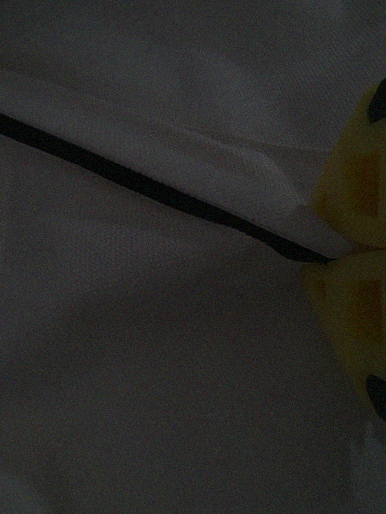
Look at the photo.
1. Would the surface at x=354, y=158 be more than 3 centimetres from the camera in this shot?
yes
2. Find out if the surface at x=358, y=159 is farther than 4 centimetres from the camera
yes
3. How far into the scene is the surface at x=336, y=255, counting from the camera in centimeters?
7.6 centimetres, roughly.
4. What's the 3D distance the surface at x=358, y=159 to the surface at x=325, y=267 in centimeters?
roughly 2.2 centimetres
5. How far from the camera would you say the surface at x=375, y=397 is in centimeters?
I'd estimate 6.3 centimetres.
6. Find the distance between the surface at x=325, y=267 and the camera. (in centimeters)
Estimated at 8.0 centimetres.
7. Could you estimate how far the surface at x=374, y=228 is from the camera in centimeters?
I'd estimate 6.3 centimetres.
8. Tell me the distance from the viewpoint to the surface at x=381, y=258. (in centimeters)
It's 6.2 centimetres away.
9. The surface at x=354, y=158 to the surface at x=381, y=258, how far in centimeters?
About 1.9 centimetres apart.
